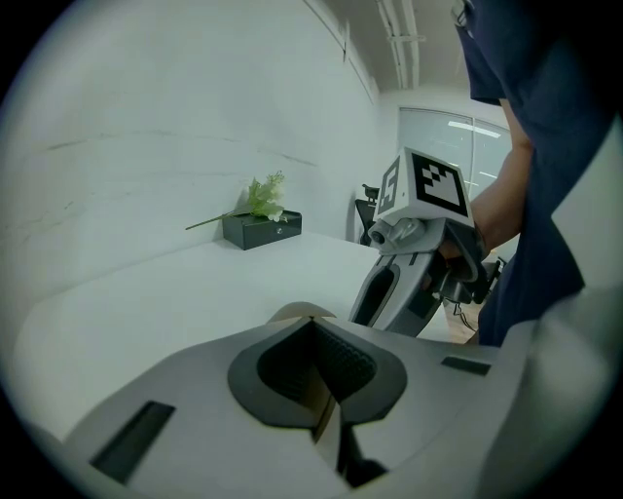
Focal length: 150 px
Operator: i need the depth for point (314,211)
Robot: The depth is 0.867 m.
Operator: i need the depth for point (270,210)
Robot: The depth is 0.419 m.
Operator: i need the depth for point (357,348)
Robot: The depth is 0.061 m.
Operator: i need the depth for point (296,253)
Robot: The depth is 0.395 m.
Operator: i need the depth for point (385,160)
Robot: The depth is 1.767 m.
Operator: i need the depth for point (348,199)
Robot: The depth is 1.237 m.
